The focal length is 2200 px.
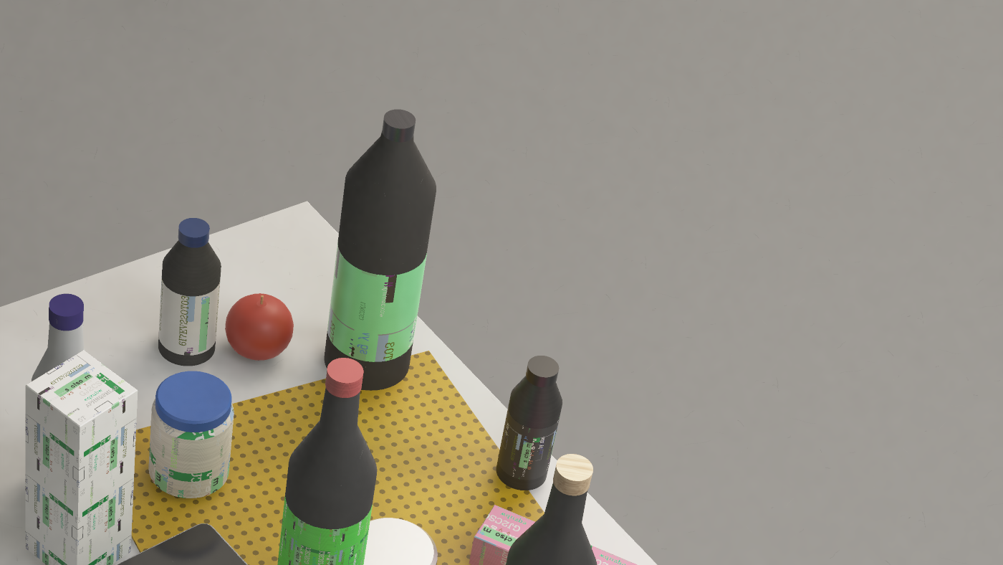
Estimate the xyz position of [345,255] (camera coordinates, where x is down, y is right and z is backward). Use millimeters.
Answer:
(-26, -151, -2135)

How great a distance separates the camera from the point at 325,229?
2.414 metres

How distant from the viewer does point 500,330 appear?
353.6cm

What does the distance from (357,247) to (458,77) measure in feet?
6.436

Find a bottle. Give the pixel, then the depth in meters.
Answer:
(330, 480), 1.849 meters

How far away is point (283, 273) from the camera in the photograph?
234.9 cm

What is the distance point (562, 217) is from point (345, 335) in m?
1.617

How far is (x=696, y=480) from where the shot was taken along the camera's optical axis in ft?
10.969

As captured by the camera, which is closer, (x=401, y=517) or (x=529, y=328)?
(x=401, y=517)

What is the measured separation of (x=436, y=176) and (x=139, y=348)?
1623mm

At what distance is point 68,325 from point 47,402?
3.36 inches

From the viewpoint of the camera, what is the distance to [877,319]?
3690mm

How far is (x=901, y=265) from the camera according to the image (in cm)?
380.8

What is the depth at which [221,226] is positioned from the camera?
3.635 meters

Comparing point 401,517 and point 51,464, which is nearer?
point 51,464

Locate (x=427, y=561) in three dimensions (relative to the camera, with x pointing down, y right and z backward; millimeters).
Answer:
(255, -68, -2020)

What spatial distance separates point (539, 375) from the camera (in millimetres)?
2069

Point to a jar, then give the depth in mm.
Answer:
(190, 434), 2026 mm

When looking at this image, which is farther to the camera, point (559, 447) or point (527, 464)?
point (559, 447)
